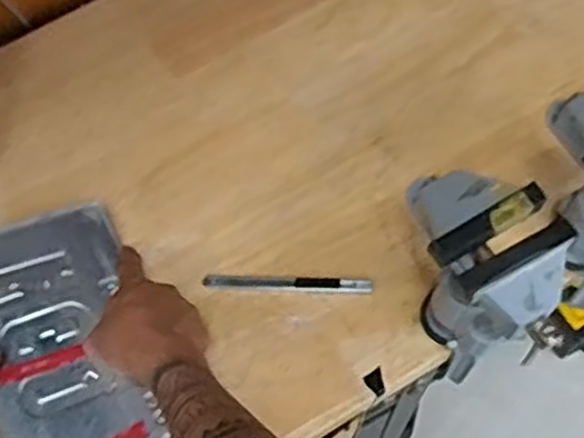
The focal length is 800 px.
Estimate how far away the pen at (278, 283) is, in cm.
63.8
